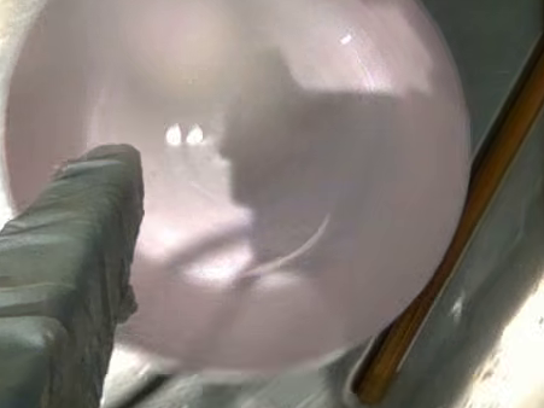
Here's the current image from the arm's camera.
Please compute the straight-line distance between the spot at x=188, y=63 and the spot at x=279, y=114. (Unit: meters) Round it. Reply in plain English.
Somewhere around 0.03 m.

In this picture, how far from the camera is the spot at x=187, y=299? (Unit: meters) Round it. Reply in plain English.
About 0.24 m.

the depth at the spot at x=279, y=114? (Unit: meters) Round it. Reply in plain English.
The spot at x=279, y=114 sits about 0.24 m away.

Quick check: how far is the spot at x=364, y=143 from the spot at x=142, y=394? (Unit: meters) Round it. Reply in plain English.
The distance is about 0.11 m.

